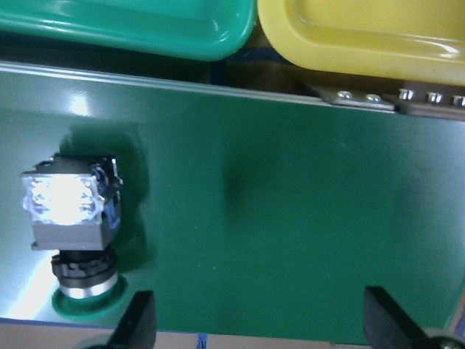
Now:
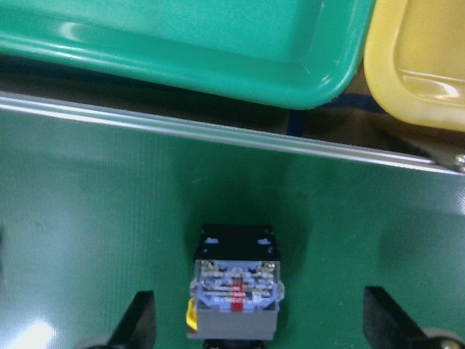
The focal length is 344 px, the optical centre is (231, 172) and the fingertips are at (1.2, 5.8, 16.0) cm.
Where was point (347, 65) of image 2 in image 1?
[246, 17]
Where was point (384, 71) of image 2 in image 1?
[278, 21]
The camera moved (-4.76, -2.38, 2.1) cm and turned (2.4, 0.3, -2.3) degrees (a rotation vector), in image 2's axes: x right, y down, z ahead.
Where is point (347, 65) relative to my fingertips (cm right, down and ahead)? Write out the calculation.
In image 1: (246, 17)
Lens distortion: small
Without the rotation = (246, 17) rotated by (-2.4, -0.3, 2.3) degrees = (250, 35)
Disparity in x = 250 - 347 = -97 px
Pixels from centre = 250 - 231 = 19 px
Depth = (focal length * move right - pixels from centre * move ahead) / disparity = (344 * (-4.76) - 19 * 2.1) / (-97) = (-1637.44 - 39.9) / (-97) = -1677.34 / (-97) = 17.3 cm
Right of the camera = (x - centre x) * depth / focal length = (347 - 231) * 17.3 / 344 = 5.8 cm
Down from the camera = (y - centre y) * depth / focal length = (65 - 172) * 17.3 / 344 = -5.4 cm
Offset = (right, down, depth) - fingertips = (5.8, -5.4, 17.3) - (1.2, 5.8, 16.0) = (4.6, -11.2, 1.3) cm
Between the fingers? no
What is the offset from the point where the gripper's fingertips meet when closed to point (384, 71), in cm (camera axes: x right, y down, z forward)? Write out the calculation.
In image 1: (278, 21)
Lens distortion: small
Without the rotation = (278, 21) rotated by (-2.4, -0.3, 2.3) degrees = (281, 40)
Disparity in x = 281 - 384 = -103 px
Pixels from centre = 281 - 231 = 50 px
Depth = (focal length * move right - pixels from centre * move ahead) / disparity = (344 * (-4.76) - 50 * 2.1) / (-103) = (-1637.44 - 105) / (-103) = -1742.44 / (-103) = 16.9 cm
Right of the camera = (x - centre x) * depth / focal length = (384 - 231) * 16.9 / 344 = 7.5 cm
Down from the camera = (y - centre y) * depth / focal length = (71 - 172) * 16.9 / 344 = -5.0 cm
Offset = (right, down, depth) - fingertips = (7.5, -5.0, 16.9) - (1.2, 5.8, 16.0) = (6.3, -10.8, 0.9) cm
Between the fingers? no
